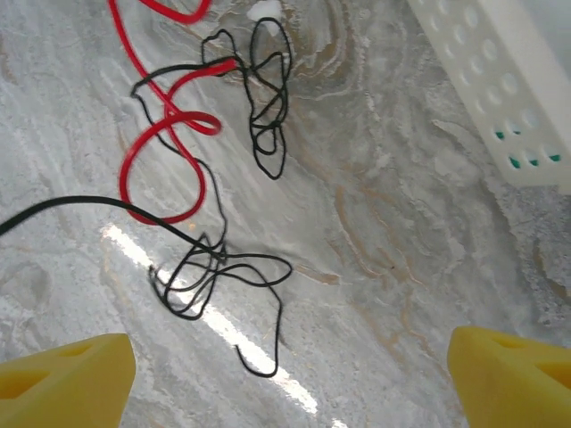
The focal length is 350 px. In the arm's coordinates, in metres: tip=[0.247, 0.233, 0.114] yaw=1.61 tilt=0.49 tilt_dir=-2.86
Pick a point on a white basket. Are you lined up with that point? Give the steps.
White basket: at (502, 49)
Going straight down, the gripper lands at: (313, 284)
Gap right in the image ≈ 0.063 m
Gap up in the image ≈ 0.085 m
Image right, in the arm's axes = (cos(yaw), sin(yaw)) = (cos(1.61), sin(1.61)) = (-0.039, 0.999)
Image up, in the arm's axes = (-sin(yaw), cos(yaw)) = (-0.999, -0.039)
Move = gap right · image right + gap up · image up = 0.063 · (-0.039, 0.999) + 0.085 · (-0.999, -0.039) = (-0.087, 0.060) m
Target = tip + move = (0.247, 0.233) + (-0.087, 0.060) = (0.160, 0.293) m
Distance to move = √((-0.087)² + 0.060²) = 0.106 m
Lined up (within 0.02 m)? 0.106 ≥ 0.02, so no
